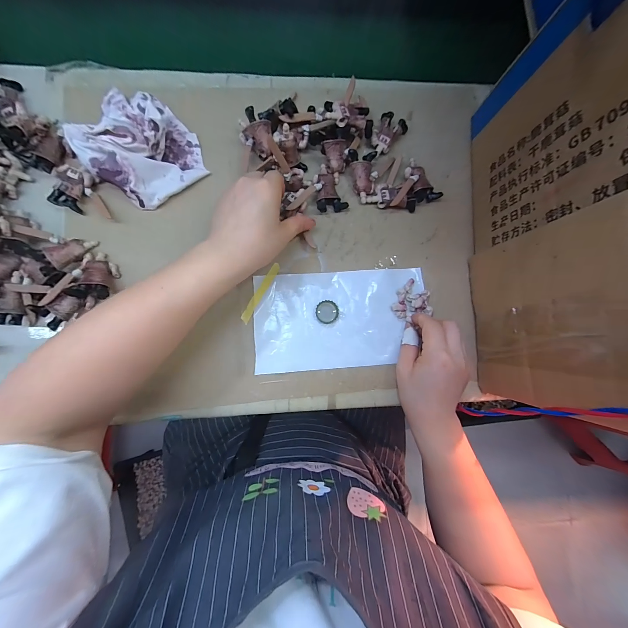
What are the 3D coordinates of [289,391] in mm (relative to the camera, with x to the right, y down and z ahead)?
(-30, 95, 323)

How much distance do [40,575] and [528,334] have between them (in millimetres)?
415

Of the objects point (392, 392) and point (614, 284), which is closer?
point (614, 284)

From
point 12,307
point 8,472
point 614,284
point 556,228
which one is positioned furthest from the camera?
point 12,307

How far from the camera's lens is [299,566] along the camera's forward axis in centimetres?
17.1

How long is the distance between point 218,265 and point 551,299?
0.302m

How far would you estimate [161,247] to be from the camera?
33.8 cm

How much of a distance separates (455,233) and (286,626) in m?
0.417

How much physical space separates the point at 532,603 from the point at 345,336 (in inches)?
12.52

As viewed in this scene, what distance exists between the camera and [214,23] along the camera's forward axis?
1.430ft

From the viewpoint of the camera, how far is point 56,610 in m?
0.152

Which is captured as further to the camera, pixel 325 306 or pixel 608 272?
pixel 325 306

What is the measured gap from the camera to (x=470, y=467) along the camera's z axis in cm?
29.4

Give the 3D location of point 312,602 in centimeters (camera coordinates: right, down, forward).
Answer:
(-0.1, 20.4, 18.7)

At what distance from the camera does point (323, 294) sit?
33.2cm

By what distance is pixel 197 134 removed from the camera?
338 mm

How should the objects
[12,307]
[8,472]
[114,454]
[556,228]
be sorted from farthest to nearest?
[114,454]
[12,307]
[556,228]
[8,472]

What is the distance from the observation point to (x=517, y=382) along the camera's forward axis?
0.938 feet

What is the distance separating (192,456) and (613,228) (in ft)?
1.835

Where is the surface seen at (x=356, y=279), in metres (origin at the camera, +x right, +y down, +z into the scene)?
(0.055, -0.044, 0.341)

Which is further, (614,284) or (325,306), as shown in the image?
(325,306)

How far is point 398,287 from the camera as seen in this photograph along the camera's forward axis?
0.341 meters

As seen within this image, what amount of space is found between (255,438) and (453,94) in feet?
1.907
